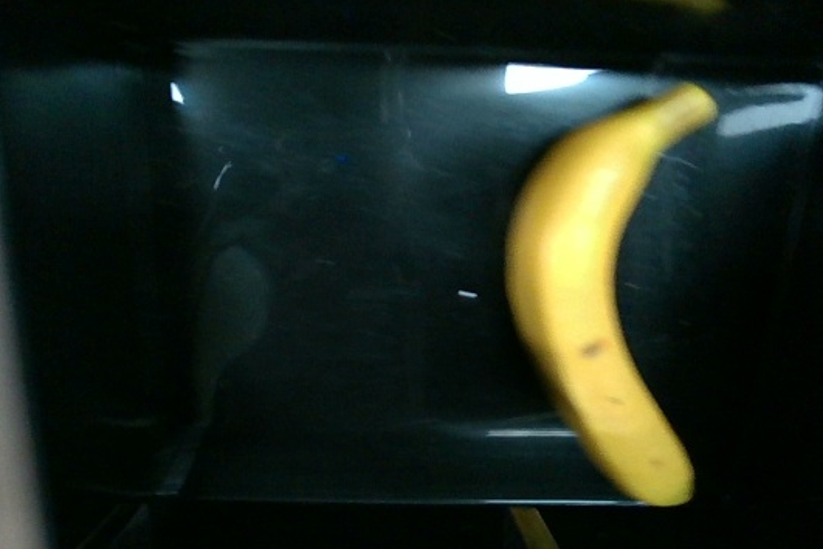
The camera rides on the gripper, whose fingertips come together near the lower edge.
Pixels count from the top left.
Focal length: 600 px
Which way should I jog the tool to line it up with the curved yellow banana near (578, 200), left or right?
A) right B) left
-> A) right
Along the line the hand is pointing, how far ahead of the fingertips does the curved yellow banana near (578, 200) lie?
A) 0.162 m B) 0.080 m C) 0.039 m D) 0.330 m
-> B) 0.080 m
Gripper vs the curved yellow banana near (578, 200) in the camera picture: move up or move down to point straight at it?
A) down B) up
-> B) up
